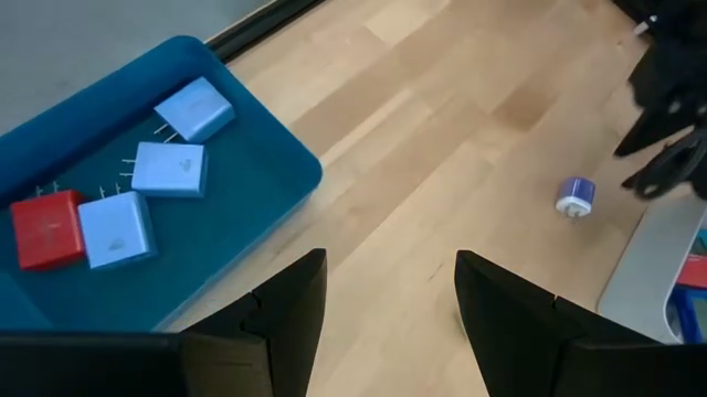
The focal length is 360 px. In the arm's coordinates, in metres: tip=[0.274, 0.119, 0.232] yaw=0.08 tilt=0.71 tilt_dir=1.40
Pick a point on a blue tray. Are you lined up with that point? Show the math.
Blue tray: pixel (259, 165)
Spot straight below the gripper: (316, 305)
Error right in the picture ≈ -0.063 m
Error up in the picture ≈ 0.135 m
Picture right, in the arm's axes = (cos(yaw), sin(yaw)) = (cos(0.08), sin(0.08)) = (0.997, 0.080)
Picture up, in the arm's axes = (-sin(yaw), cos(yaw)) = (-0.080, 0.997)
Move = error right × picture right + error up × picture up = -0.063 × (0.997, 0.080) + 0.135 × (-0.080, 0.997) = (-0.074, 0.130) m
Target = tip + move = (0.274, 0.119) + (-0.074, 0.130) = (0.200, 0.249) m
Length of the move = √((-0.074)² + 0.130²) = 0.150 m
Lined up (within 0.02 m)? 0.150 ≥ 0.02, so no
